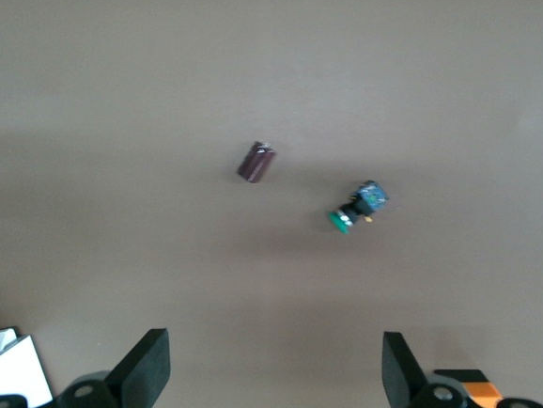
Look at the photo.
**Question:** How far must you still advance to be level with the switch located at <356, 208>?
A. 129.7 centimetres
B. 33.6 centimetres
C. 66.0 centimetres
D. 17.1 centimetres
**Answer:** B

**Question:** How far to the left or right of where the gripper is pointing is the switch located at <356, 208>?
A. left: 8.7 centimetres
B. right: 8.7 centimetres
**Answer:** B

